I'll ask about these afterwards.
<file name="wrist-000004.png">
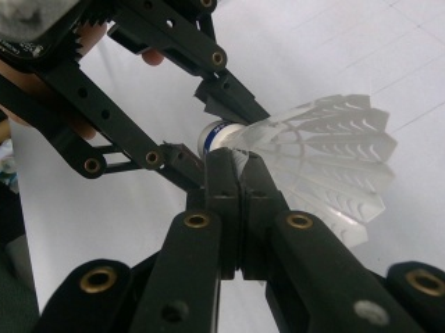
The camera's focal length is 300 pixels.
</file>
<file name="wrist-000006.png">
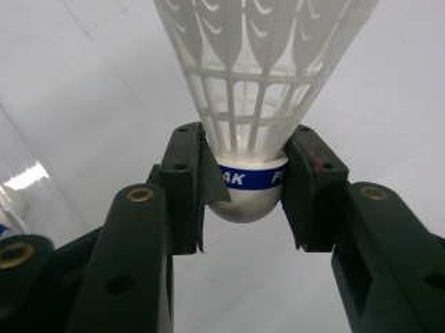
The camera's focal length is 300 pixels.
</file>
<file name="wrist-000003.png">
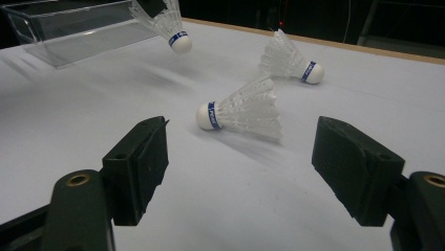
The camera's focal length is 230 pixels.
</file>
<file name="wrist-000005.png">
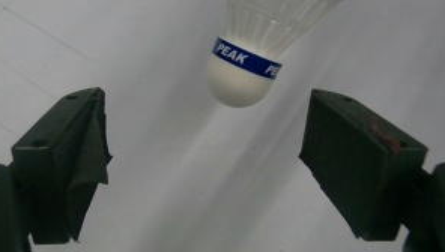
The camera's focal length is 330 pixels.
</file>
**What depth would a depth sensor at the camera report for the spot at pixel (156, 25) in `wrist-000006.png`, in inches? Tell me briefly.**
Estimated at 8.1 in.

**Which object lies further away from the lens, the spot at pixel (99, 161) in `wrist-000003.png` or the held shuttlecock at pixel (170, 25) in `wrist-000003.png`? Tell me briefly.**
The held shuttlecock at pixel (170, 25) in `wrist-000003.png`, by depth.

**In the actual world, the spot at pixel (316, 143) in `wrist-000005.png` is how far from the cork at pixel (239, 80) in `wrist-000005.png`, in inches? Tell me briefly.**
About 1.3 in apart.

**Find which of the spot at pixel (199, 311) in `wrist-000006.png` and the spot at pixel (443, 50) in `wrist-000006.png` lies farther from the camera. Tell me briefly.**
Looks like the spot at pixel (443, 50) in `wrist-000006.png`.

